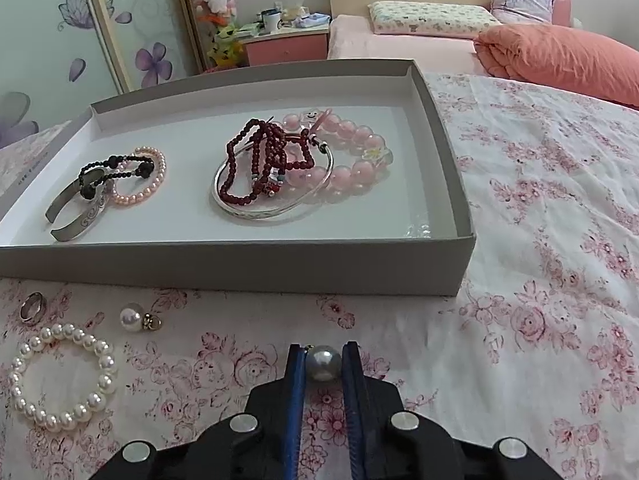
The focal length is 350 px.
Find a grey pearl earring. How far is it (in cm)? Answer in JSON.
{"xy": [323, 364], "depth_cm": 12.3}
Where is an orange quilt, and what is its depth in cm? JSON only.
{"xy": [576, 60], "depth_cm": 70.6}
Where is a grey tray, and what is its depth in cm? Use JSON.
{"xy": [222, 269], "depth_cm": 13.9}
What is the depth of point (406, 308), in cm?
14.2
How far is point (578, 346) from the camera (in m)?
0.118
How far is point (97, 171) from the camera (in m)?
0.221
